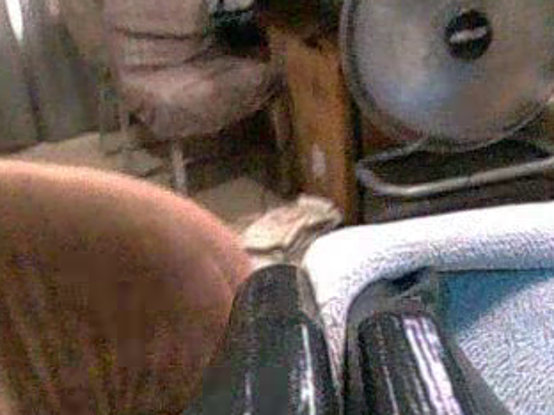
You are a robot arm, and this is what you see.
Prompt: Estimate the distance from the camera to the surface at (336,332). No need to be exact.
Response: approximately 0.09 meters

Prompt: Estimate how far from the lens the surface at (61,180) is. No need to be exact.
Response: approximately 0.80 meters

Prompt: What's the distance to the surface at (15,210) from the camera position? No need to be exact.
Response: approximately 0.76 meters

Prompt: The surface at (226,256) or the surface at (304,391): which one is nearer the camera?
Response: the surface at (304,391)

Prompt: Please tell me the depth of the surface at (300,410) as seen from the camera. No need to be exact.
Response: approximately 0.07 meters

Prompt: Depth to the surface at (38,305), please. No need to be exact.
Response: approximately 0.76 meters

